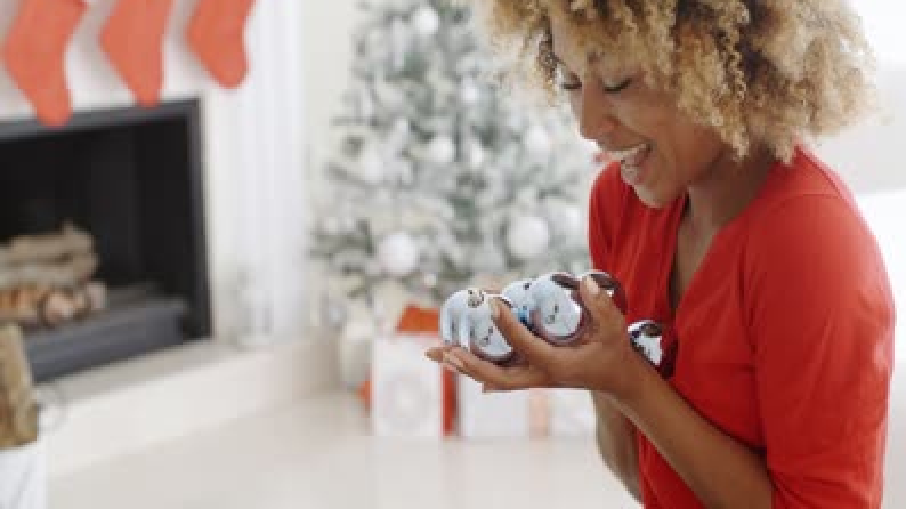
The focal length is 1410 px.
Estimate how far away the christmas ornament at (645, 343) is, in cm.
137.2
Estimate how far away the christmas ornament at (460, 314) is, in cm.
139.6
